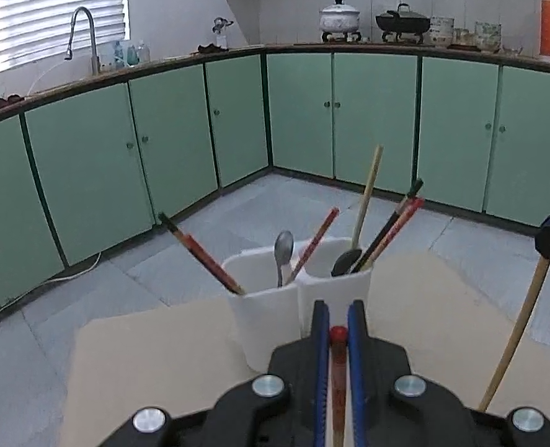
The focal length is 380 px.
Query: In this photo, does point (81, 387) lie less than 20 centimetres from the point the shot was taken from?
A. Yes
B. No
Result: B
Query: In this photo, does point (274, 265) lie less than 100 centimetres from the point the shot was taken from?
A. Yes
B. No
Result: A
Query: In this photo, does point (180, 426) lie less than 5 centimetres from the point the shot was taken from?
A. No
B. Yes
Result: A
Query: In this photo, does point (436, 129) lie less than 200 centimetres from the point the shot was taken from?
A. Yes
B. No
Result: A
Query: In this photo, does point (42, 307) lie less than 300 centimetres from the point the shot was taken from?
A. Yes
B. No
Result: A
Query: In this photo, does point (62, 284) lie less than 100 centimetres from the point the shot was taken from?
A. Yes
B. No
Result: B
